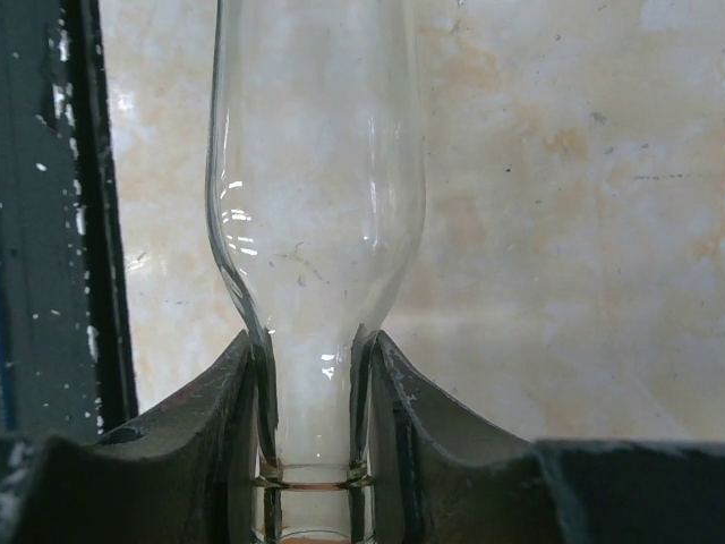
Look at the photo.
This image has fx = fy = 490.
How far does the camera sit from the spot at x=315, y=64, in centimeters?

roughly 13.5 cm

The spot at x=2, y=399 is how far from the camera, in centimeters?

roughly 25.3 cm

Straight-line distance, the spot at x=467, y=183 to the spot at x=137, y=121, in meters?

roughly 0.164 m

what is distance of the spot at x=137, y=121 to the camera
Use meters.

roughly 0.238 m

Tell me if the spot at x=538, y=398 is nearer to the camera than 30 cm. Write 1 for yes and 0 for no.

1

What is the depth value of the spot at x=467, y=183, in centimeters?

roughly 20.0 cm

